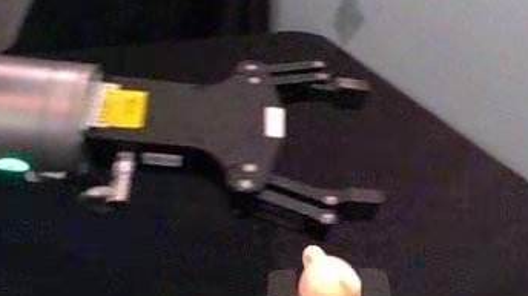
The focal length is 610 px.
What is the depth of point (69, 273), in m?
0.387
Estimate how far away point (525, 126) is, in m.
0.535
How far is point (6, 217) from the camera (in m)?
0.431
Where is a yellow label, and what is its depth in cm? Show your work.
Position in the image: (123, 105)
Edges: (101, 106), (146, 111)
Apparent span = √((146 - 101)² + (111 - 106)²) = 45 px
Physical span ≈ 2.2 cm
Distance = focal length · physical span / apparent span = 610 · 2.2 / 45 = 29.8 cm
